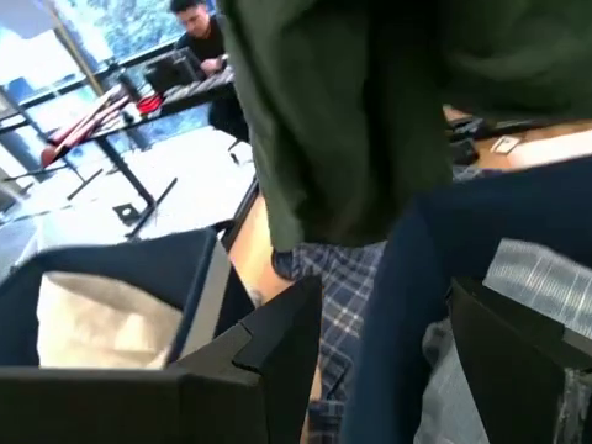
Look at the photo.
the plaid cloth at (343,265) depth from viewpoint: 547 mm
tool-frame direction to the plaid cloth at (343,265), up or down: down
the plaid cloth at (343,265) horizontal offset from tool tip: 4 mm left
